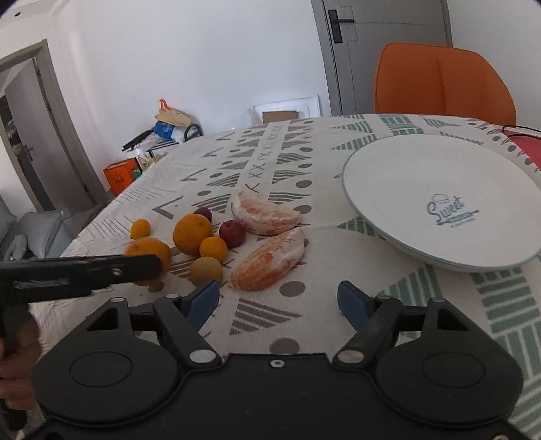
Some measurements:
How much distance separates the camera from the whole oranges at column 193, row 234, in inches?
8.4 in
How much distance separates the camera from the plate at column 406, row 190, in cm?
23.0 cm
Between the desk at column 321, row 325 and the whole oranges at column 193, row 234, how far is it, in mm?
133 mm
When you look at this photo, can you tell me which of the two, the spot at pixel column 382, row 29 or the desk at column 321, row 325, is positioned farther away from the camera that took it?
the spot at pixel column 382, row 29
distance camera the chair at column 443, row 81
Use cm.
54.8 cm
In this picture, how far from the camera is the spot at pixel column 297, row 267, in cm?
19.5 cm
